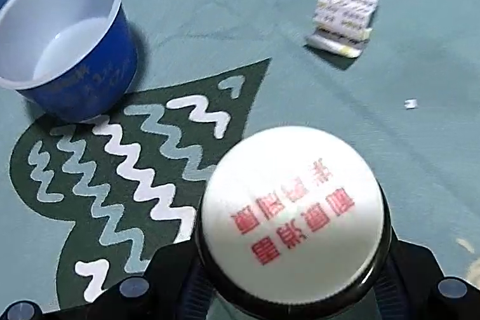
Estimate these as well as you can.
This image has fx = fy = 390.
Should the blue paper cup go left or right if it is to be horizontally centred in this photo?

Right.

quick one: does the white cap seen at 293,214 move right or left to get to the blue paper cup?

Left.

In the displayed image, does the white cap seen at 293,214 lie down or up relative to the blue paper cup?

Down.

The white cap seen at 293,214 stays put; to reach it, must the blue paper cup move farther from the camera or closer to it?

Closer.

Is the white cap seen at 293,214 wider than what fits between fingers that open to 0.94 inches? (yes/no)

Yes.

